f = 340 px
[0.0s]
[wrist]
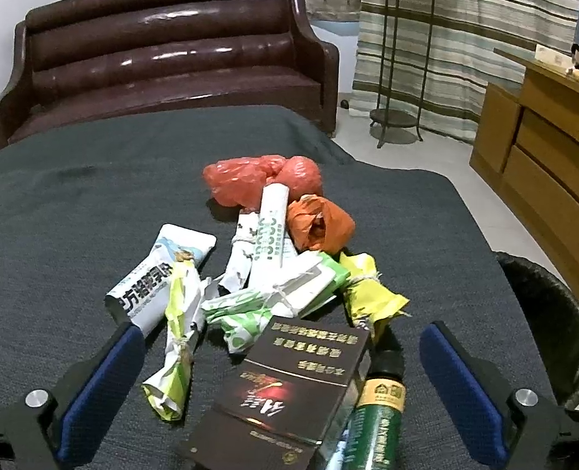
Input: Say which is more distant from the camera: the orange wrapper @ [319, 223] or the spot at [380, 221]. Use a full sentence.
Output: Of the orange wrapper @ [319, 223] and the spot at [380, 221], the more distant from the viewpoint is the spot at [380, 221].
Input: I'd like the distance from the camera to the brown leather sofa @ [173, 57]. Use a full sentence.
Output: The brown leather sofa @ [173, 57] appears at a camera distance of 171 cm.
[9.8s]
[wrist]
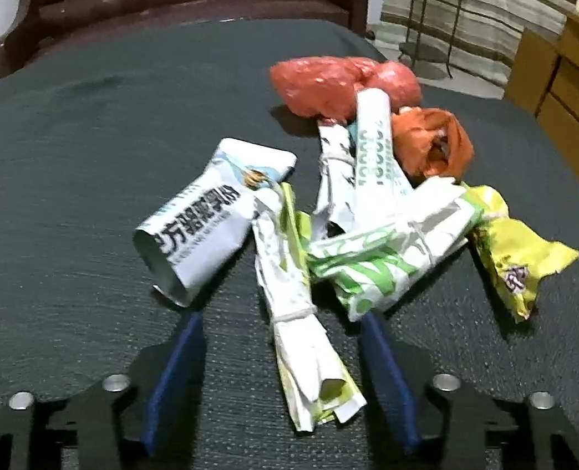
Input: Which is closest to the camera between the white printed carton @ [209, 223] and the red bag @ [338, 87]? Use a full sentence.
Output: Between the white printed carton @ [209, 223] and the red bag @ [338, 87], the one closer to the camera is the white printed carton.
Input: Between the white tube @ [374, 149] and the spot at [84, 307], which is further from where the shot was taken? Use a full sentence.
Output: Seen from the camera, of the spot at [84, 307] and the white tube @ [374, 149] the further one is the white tube @ [374, 149].
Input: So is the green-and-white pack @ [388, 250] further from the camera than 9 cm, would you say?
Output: yes
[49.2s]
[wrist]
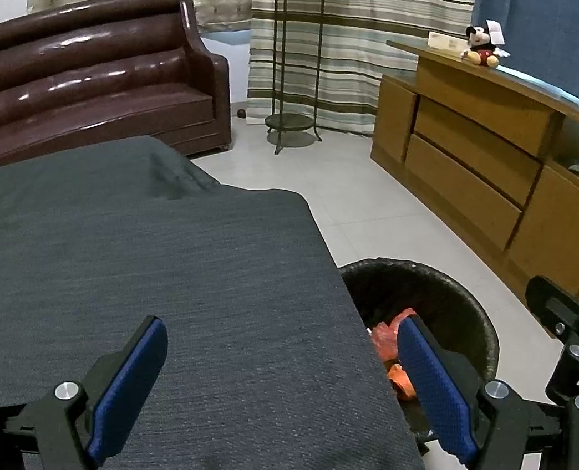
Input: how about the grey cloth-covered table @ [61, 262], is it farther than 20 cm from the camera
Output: yes
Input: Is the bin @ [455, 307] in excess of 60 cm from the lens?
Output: no
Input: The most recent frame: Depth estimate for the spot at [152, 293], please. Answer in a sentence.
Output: The distance between the camera and the spot at [152, 293] comes out to 24 cm.
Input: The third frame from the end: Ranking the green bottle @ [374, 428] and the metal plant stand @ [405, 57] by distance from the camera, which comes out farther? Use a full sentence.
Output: Looking at the green bottle @ [374, 428] and the metal plant stand @ [405, 57], the one further back is the metal plant stand.
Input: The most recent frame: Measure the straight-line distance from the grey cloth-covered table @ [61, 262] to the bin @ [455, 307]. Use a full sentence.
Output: The straight-line distance between the grey cloth-covered table @ [61, 262] and the bin @ [455, 307] is 44 cm.
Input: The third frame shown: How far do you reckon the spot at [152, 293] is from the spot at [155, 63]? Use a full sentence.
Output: The segment joining the spot at [152, 293] and the spot at [155, 63] has a length of 198 cm.
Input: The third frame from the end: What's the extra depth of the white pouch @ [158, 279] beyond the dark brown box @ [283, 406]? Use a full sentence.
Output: The camera's distance to the white pouch @ [158, 279] is greater than its distance to the dark brown box @ [283, 406] by 7 cm.
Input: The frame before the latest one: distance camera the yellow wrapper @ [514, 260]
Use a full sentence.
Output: The yellow wrapper @ [514, 260] has a depth from the camera of 12 cm.
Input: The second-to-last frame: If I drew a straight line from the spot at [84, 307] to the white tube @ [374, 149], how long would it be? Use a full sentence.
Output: distance from the spot at [84, 307] to the white tube @ [374, 149] is roughly 16 cm
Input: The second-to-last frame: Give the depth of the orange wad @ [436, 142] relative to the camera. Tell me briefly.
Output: The camera depth at the orange wad @ [436, 142] is 16 cm.
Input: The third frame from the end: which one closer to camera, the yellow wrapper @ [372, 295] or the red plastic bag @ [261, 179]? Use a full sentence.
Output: Looking at the yellow wrapper @ [372, 295] and the red plastic bag @ [261, 179], the camera sits closer to the yellow wrapper.
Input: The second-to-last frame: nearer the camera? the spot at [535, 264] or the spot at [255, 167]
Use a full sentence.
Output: Out of the spot at [535, 264] and the spot at [255, 167], closest to the camera is the spot at [535, 264].
